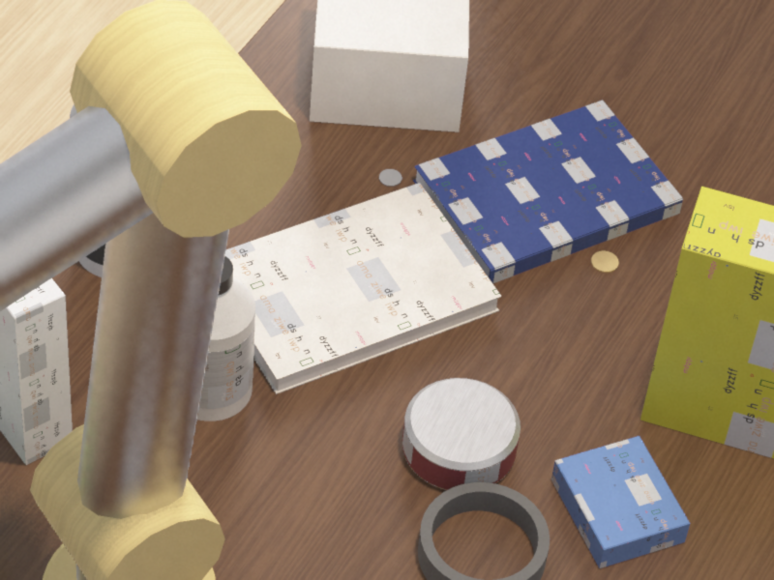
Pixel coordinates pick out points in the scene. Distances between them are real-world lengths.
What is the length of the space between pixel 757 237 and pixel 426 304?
290 millimetres

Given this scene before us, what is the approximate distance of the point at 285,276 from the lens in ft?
6.082

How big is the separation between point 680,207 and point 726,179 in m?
0.059

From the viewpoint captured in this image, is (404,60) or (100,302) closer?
(100,302)

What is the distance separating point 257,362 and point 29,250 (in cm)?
52.6

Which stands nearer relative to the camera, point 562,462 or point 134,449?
point 134,449

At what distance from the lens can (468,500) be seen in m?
1.732

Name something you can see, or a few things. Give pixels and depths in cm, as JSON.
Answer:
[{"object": "can", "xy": [461, 433], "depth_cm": 174.5}, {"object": "book", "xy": [358, 286], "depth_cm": 185.2}]

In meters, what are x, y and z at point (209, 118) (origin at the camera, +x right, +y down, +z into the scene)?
(-0.094, -0.091, 1.269)

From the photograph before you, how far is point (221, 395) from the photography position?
5.773 ft

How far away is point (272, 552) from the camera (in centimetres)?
170.8

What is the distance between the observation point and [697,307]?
1.699 m

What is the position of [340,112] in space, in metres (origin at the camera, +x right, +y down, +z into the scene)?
(-0.039, -0.147, 1.981)

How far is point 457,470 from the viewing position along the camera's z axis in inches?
68.07

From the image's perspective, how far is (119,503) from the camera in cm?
151.6

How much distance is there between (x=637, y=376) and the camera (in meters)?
1.836

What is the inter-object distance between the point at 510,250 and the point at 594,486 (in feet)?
0.779

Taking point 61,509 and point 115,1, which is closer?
point 61,509
